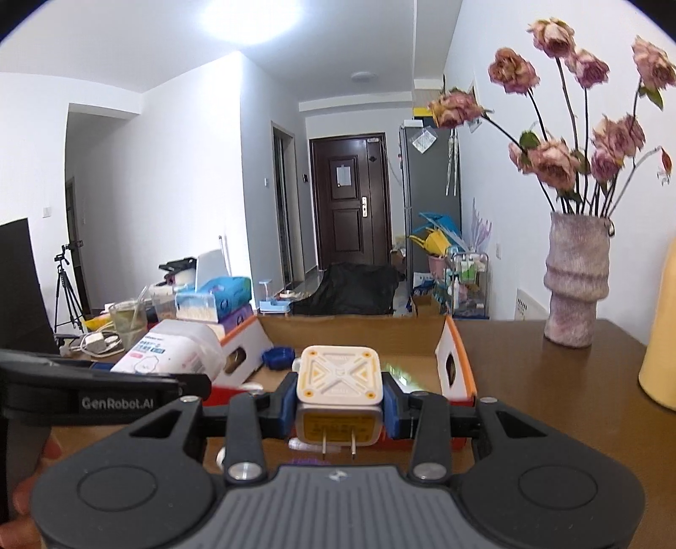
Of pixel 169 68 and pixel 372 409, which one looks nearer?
pixel 372 409

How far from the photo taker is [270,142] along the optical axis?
3207 millimetres

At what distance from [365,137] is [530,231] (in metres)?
3.747

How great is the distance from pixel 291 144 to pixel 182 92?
175.8cm

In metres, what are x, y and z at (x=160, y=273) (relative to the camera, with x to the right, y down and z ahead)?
(-1.984, -0.351, 3.095)

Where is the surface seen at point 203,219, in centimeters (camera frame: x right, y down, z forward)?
(-133.0, -84.0, 281.0)

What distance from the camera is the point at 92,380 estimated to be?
0.331ft

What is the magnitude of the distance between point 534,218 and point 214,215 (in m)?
2.666

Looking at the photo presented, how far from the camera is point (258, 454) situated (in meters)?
0.063

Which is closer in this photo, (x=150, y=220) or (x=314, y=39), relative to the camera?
(x=314, y=39)

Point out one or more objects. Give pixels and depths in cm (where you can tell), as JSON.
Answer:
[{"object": "cotton bud box", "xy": [169, 349], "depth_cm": 18.0}, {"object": "cream plug adapter", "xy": [339, 379], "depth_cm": 12.8}, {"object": "purple lid", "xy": [308, 460]}, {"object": "blue lid", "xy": [278, 357], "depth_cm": 49.3}]

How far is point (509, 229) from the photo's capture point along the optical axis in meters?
1.507

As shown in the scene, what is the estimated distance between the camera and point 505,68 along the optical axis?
296 mm

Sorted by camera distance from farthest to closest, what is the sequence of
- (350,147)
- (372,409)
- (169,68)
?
(350,147) > (169,68) > (372,409)

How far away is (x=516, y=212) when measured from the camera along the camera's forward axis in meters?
1.374

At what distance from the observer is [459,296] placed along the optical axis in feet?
6.641

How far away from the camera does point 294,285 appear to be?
13.191 ft

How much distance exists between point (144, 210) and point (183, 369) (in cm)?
359.1
